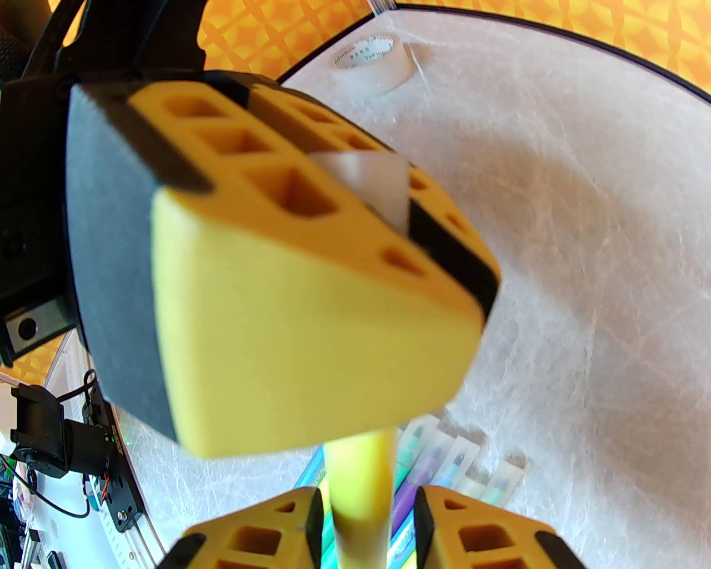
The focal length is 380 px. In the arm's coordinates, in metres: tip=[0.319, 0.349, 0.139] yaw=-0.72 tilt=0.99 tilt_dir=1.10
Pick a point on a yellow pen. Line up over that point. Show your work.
Yellow pen: at (361, 472)
Going straight down, the gripper lands at: (367, 491)
Error right in the image ~ 0.006 m
Error up in the image ~ 0.005 m
Image right, in the arm's axes = (cos(yaw), sin(yaw)) = (cos(-0.72), sin(-0.72)) = (0.752, -0.659)
Image up, in the arm's axes = (-sin(yaw), cos(yaw)) = (0.659, 0.752)
Move = error right * image right + error up * image up = 0.006 * (0.752, -0.659) + 0.005 * (0.659, 0.752) = (0.008, 0.000) m
Target = tip + move = (0.319, 0.349) + (0.008, 0.000) = (0.327, 0.349) m
Length of the move = sqrt(0.008**2 + 0.000**2) = 0.008 m
Lined up already (within 0.02 m)? 0.008 < 0.02, so yes
